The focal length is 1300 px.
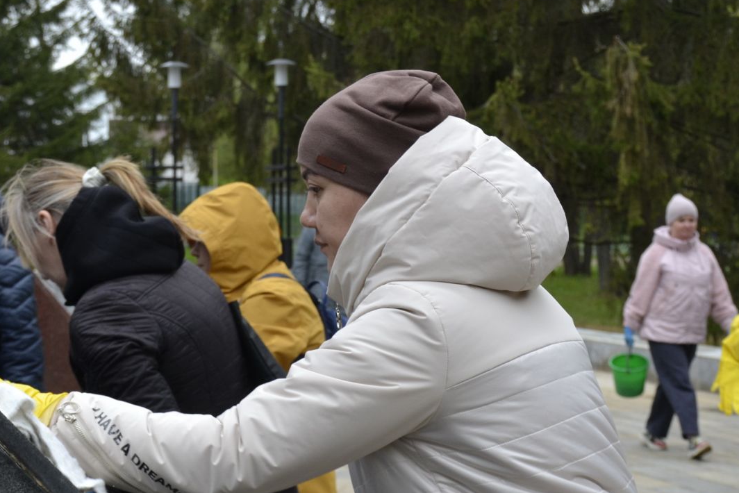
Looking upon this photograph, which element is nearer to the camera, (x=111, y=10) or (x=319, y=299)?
(x=319, y=299)

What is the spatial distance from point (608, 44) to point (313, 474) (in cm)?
1777

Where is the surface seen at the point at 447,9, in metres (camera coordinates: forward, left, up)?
(18.48, -1.09, 3.31)

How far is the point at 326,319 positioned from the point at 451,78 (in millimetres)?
14080

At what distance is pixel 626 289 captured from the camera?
19157mm

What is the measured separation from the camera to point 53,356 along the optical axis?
23.5 feet

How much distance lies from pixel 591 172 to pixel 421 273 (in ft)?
55.1

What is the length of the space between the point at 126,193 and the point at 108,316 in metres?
0.30

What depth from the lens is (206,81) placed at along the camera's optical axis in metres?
22.0

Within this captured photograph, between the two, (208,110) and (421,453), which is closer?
(421,453)

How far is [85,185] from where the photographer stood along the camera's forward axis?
297 cm

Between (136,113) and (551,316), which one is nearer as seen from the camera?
(551,316)

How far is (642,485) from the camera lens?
8.43 meters

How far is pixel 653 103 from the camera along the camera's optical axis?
55.5 ft

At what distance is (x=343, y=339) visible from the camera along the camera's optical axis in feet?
5.90

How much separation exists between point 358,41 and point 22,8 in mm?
12576

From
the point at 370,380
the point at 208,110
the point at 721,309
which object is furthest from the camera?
the point at 208,110

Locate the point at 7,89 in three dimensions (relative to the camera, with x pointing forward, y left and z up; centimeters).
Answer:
(2779, 773, 335)

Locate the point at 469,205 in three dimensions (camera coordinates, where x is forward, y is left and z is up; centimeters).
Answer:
(183, -14, 6)

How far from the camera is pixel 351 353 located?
1.78 m

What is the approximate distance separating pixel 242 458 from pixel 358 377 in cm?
21

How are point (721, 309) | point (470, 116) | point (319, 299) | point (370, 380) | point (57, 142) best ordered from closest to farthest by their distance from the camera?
point (370, 380)
point (319, 299)
point (721, 309)
point (470, 116)
point (57, 142)

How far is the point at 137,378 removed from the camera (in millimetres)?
2705
